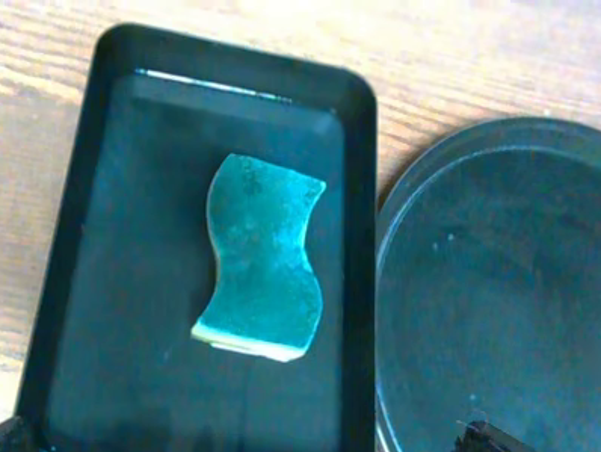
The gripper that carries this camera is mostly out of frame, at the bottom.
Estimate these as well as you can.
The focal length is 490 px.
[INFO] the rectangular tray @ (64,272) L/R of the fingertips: left
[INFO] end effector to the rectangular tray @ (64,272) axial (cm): 18.2
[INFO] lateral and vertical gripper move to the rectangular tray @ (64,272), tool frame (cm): 10.5 left; 5.2 down
